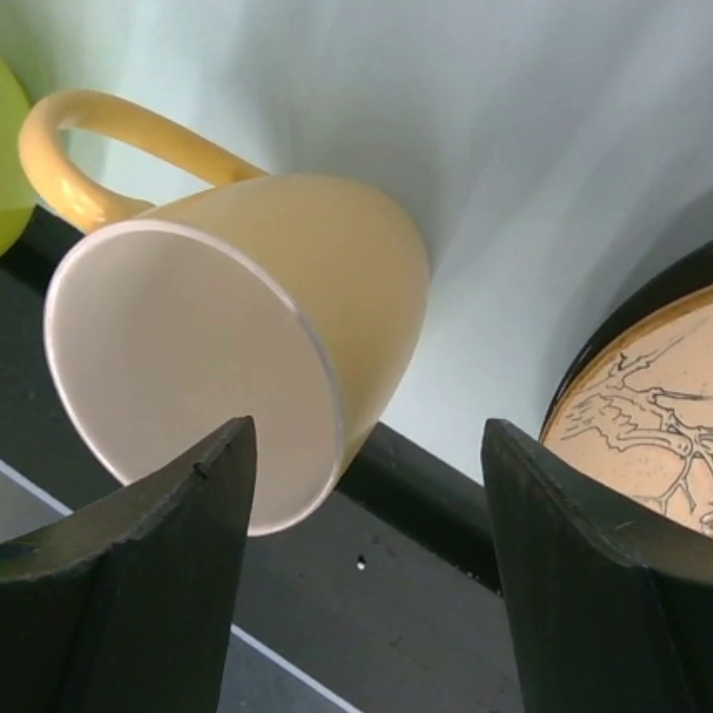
To grasp the mug at <286, 271>, the jaws have to slide left.
